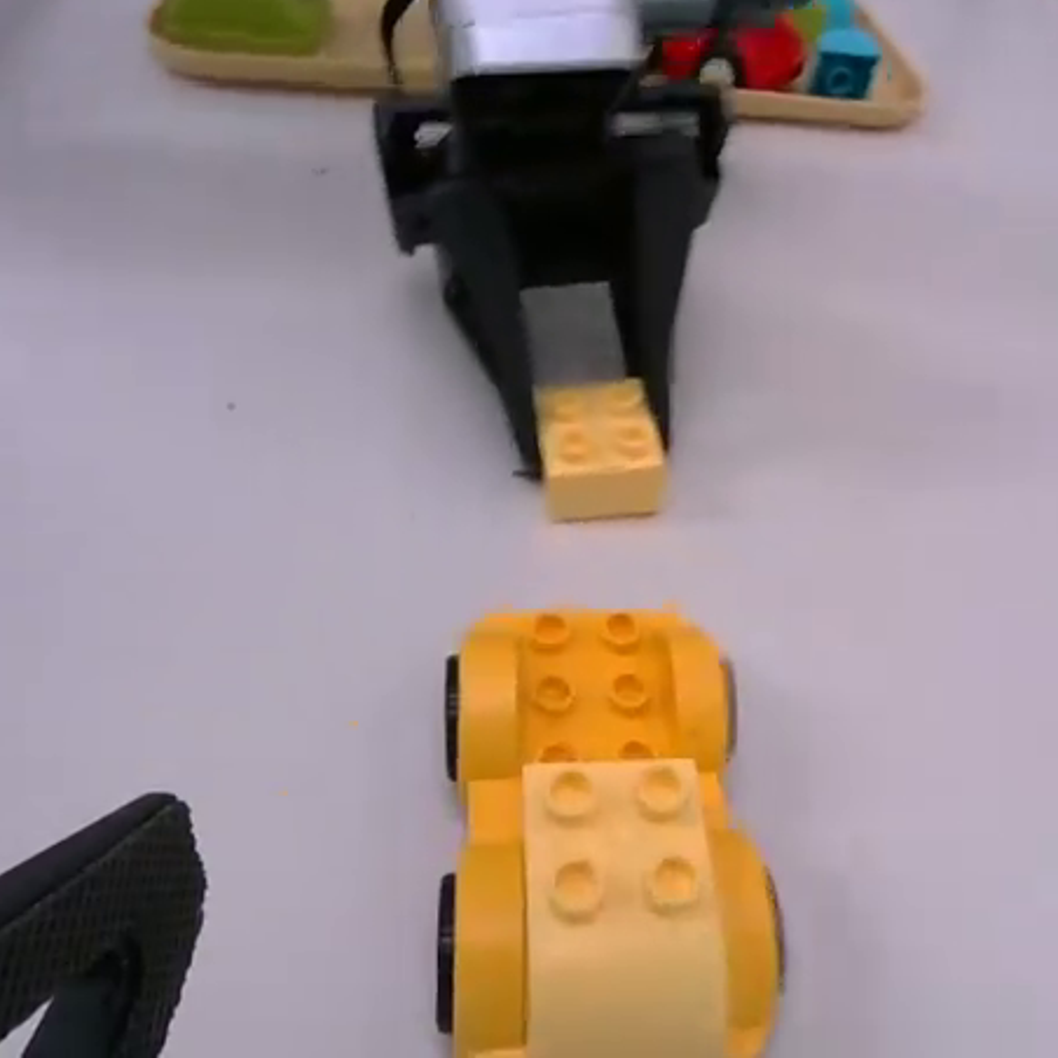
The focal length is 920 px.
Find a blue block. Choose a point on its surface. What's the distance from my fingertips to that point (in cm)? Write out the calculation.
Where the fingertips would meet: at (634, 843), depth ≈ 9.5 cm
Blue block: at (846, 50), depth ≈ 44.0 cm
Forward = object depth - fingertip depth = 44.0 - 9.5 = 34.5 cm
Right of the fingertips ≈ 10.5 cm
Down from the fingertips ≈ -25.5 cm
Straight-line distance = √(forward² + right² + down²) = √(34.5² + 10.5² + (-25.5)²) = 44.2 cm
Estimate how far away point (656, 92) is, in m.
0.265
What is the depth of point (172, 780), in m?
0.194
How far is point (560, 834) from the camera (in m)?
0.156
